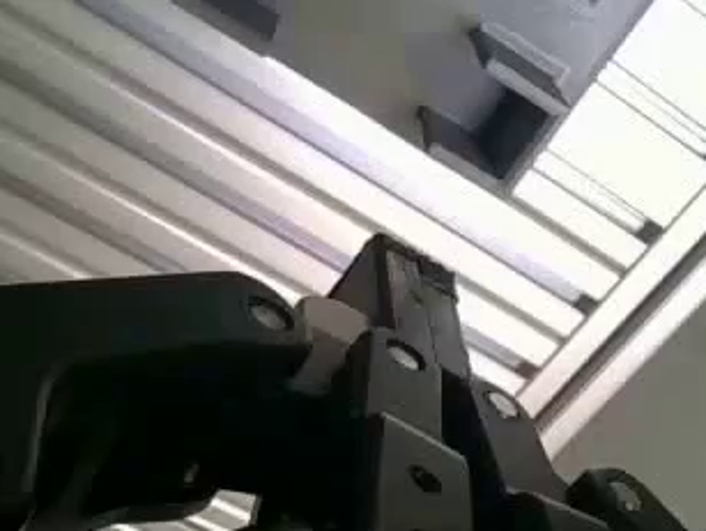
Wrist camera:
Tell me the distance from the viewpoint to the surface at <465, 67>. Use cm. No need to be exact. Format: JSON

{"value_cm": 33}

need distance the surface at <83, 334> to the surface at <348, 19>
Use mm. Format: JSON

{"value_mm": 251}

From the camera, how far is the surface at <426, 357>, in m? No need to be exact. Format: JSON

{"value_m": 0.12}

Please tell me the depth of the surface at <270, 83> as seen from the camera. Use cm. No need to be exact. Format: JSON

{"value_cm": 34}

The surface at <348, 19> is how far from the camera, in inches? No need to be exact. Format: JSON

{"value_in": 13}

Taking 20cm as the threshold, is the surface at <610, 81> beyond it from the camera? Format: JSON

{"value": true}

